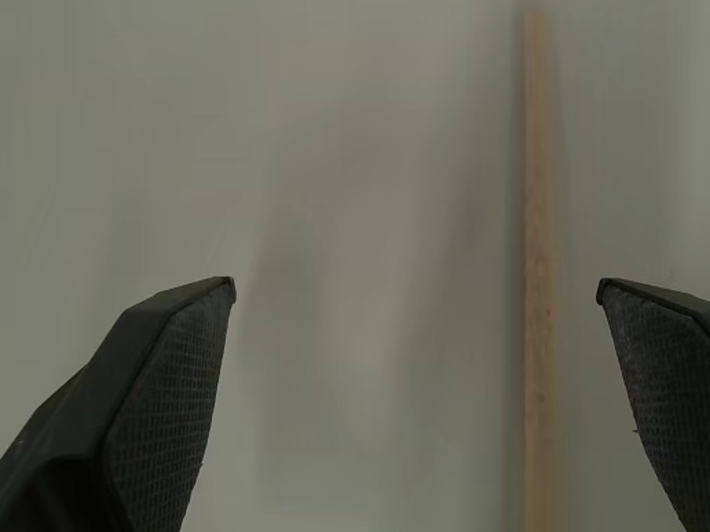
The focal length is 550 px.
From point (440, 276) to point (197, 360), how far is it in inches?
2.63

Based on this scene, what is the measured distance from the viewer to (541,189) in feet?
0.441

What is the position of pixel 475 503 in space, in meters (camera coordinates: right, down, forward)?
(0.027, 0.054, 0.122)

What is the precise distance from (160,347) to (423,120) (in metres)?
0.093

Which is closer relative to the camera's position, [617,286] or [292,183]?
[617,286]

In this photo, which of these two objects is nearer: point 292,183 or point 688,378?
point 688,378

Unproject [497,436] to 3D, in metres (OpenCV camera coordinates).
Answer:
(0.033, 0.039, 0.125)

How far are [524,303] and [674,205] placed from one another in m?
0.047

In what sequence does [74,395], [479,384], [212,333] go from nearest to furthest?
[74,395], [212,333], [479,384]

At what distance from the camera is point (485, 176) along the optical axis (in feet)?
0.444

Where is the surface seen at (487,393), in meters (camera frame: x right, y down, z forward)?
(0.031, 0.030, 0.127)

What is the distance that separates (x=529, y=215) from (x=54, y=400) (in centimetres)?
10.8

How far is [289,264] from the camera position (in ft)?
0.431

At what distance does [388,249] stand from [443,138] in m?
0.032

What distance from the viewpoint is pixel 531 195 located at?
0.134 metres

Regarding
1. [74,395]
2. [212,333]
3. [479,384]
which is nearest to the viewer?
[74,395]

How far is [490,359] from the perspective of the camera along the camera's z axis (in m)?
0.128

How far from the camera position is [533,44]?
140 mm

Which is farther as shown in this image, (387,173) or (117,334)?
(387,173)

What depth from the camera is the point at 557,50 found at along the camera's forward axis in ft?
0.462

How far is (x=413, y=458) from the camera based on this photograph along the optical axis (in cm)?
12.4

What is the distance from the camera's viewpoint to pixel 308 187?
5.31 inches
